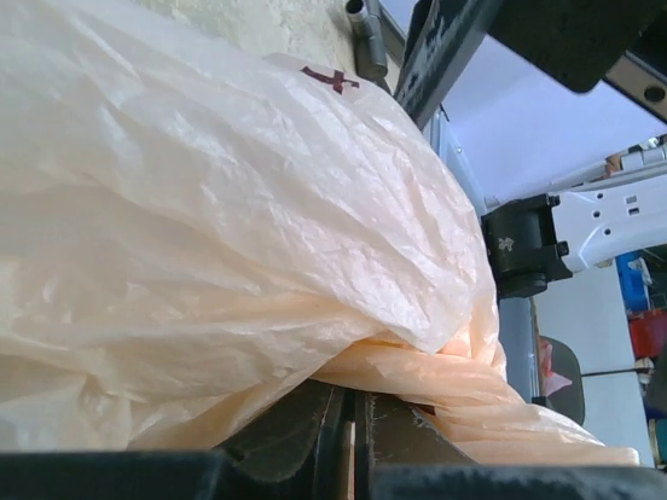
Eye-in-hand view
### What's the z-distance of the point at (285, 249) from the camera?
4.2 inches.

### What is the depth separation between the point at (104, 282) and the point at (510, 379), the farther of the two?
26.4 inches.

### Estimate the distance between the camera and the point at (195, 226).
4.3 inches.

### Checking: how far is the point at (404, 417) from the point at (249, 108)?
2.7 inches.

### From this vantage point, how far off is the point at (404, 417)?
3.5 inches.

### Camera-to-point at (40, 23) range?
4.4 inches.

### Let me check the distance from the point at (104, 282) to the point at (40, 23).
2.1 inches.

### Need depth of the point at (249, 108) from the camera.
4.3 inches.

